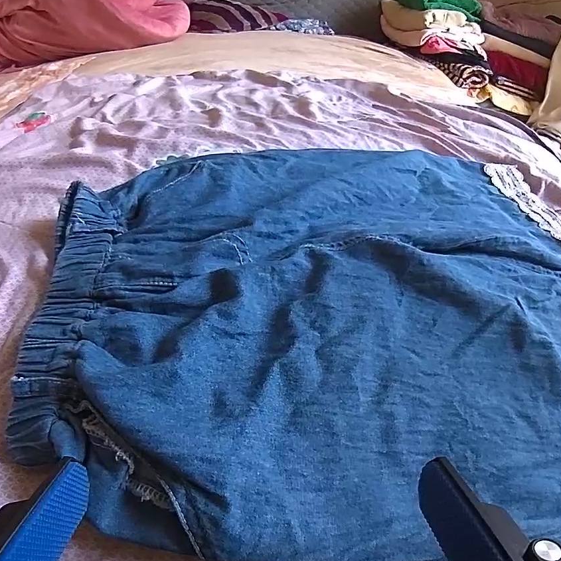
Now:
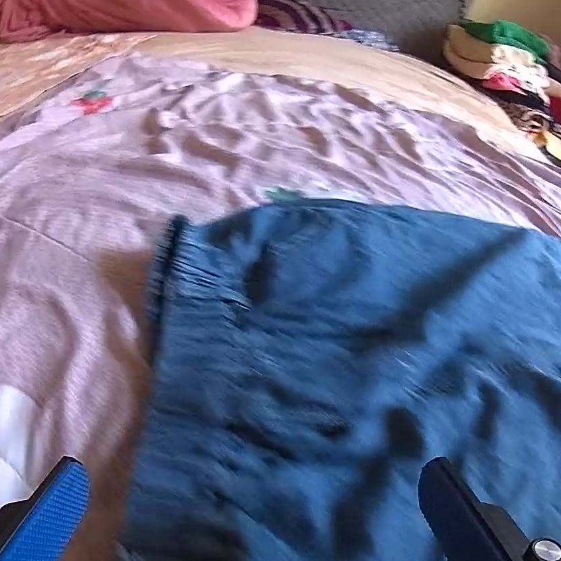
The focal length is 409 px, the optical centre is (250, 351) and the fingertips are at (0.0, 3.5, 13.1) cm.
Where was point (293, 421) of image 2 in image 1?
[136, 287]
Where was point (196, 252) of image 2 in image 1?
[87, 203]
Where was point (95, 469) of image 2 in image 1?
[9, 344]
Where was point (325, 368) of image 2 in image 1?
[170, 257]
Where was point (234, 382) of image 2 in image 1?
[99, 271]
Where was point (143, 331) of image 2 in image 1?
[51, 261]
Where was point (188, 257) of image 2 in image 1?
[81, 207]
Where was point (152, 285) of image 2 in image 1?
[57, 230]
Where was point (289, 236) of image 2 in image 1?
[165, 184]
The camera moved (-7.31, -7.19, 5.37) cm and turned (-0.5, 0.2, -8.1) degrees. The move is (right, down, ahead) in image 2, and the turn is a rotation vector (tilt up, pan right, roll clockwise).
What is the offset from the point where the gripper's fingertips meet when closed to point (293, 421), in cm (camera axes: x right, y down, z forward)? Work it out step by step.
In image 1: (136, 287)
Lens distortion: small
Corrected for the turn = (136, 287) rotated by (0.5, -0.2, 8.1) degrees = (145, 268)
Parallax in y = 268 - 421 = -153 px
Pixels from centre = 268 - 351 = -83 px
Depth = (focal length * move down - pixels from centre * move ahead) / parallax = (409 * (-7.19) - (-83) * 5.37) / (-153) = (-2940.71 - (-445.71)) / (-153) = -2495 / (-153) = 16.3 cm
Right of the camera = (x - centre x) * depth / focal length = (293 - 250) * 16.3 / 409 = 1.7 cm
Down from the camera = (y - centre y) * depth / focal length = (421 - 351) * 16.3 / 409 = 2.8 cm
Offset = (right, down, depth) - fingertips = (1.7, 2.8, 16.3) - (0.0, 3.5, 13.1) = (1.7, -0.7, 3.2) cm
Between the fingers? no
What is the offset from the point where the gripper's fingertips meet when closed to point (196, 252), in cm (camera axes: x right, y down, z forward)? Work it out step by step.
In image 1: (87, 203)
Lens distortion: too large to triangulate
Depth by eye ≈ 20.9 cm
Right of the camera = (x - centre x) * depth / focal length = (196 - 250) * 20.9 / 409 = -2.8 cm
Down from the camera = (y - centre y) * depth / focal length = (252 - 351) * 20.9 / 409 = -5.1 cm
Offset = (right, down, depth) - fingertips = (-2.8, -5.1, 20.9) - (0.0, 3.5, 13.1) = (-2.8, -8.6, 7.8) cm
Between the fingers? no
